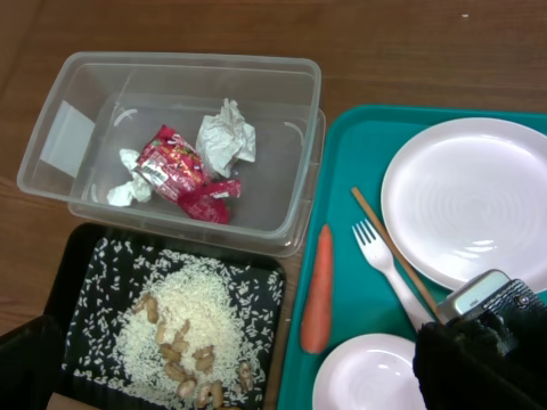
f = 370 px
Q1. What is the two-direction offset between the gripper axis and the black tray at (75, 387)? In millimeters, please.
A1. 191 mm to the left / 305 mm down

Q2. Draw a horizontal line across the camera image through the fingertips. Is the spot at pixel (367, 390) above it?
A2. no

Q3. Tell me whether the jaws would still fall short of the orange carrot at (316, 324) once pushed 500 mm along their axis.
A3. no

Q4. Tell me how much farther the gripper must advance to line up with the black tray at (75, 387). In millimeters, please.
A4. approximately 218 mm

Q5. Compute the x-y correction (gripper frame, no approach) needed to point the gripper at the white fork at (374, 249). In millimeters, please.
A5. 139 mm to the right / 138 mm down

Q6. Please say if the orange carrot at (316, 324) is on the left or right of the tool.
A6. right

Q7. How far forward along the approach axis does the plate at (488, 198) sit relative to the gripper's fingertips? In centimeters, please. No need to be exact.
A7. approximately 27 cm

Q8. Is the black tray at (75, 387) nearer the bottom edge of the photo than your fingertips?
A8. yes

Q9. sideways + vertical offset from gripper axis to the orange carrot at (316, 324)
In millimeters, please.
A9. 74 mm to the right / 189 mm down

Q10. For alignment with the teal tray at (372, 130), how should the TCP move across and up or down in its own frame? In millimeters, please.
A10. 153 mm to the right / 38 mm down

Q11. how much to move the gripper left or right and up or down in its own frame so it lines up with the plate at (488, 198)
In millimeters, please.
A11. 253 mm to the right / 86 mm down

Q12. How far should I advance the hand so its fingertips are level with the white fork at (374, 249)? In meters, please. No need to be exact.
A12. approximately 0.25 m

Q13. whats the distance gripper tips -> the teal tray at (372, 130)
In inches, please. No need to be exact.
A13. approximately 15 in

